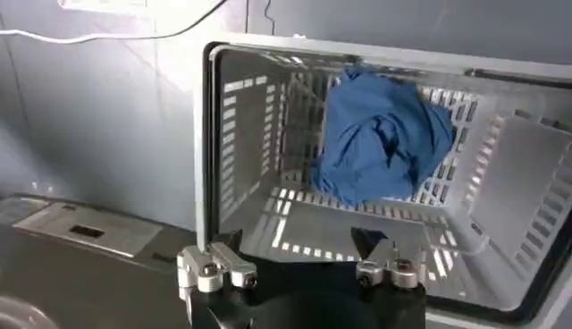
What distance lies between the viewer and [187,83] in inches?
20.60

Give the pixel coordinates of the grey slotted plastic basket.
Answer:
(268, 170)

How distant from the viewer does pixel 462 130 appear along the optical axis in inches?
18.25

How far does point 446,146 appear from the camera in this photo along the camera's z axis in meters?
0.454

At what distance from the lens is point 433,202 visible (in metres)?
0.509

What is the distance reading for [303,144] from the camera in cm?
51.9
